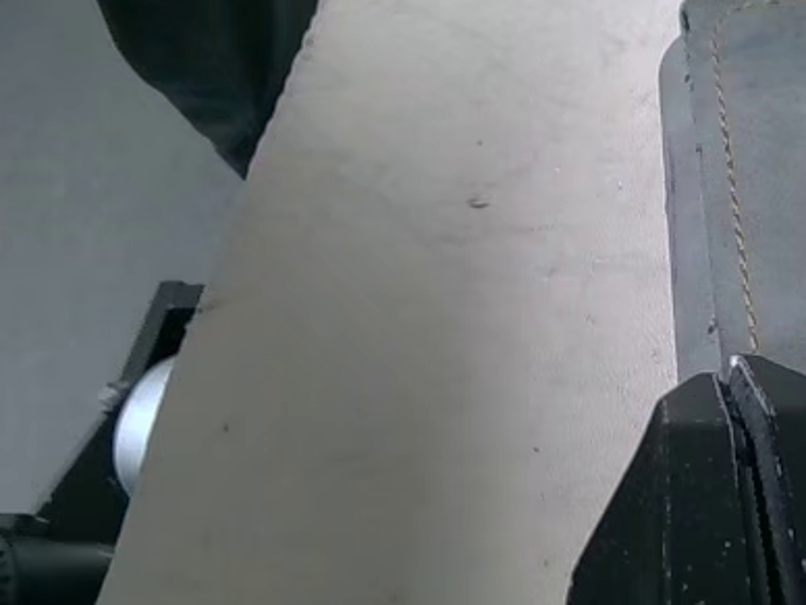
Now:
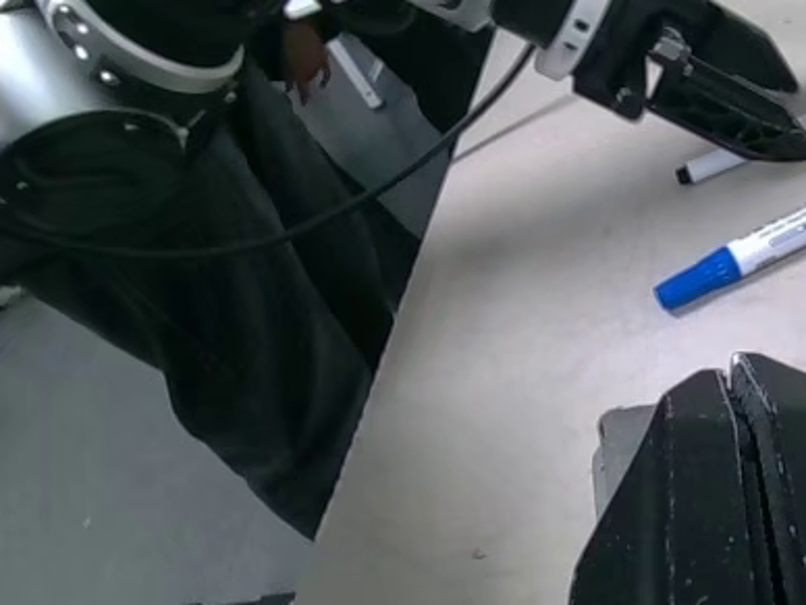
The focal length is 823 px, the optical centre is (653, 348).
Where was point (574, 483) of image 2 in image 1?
[619, 112]
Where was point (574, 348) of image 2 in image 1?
out of view
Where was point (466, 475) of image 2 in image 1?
[460, 95]
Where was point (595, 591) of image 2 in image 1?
on the gripper
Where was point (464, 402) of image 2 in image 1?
out of view
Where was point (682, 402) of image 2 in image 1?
on the gripper
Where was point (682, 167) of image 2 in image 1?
out of view
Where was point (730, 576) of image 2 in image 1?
on the gripper
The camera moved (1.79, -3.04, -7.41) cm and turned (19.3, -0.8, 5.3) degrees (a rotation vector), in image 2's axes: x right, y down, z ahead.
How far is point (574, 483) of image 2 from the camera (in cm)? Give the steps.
Match in image 1: (619, 112)
Lens distortion: small
Corrected for the turn = (619, 112) rotated by (-19.3, 0.8, -5.3) degrees = (623, 399)
Disparity in y = 399 - 483 = -84 px
Pixels from centre = 399 - 348 = 51 px
Depth = (focal length * move down - pixels from centre * move ahead) / disparity = (823 * (-3.04) - 51 * (-7.41)) / (-84) = (-2501.92 - (-377.91)) / (-84) = -2124.01 / (-84) = 25.3 cm
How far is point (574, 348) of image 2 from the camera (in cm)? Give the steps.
Match in image 1: out of view, so can't triangulate
Estimated depth ≈ 29.8 cm
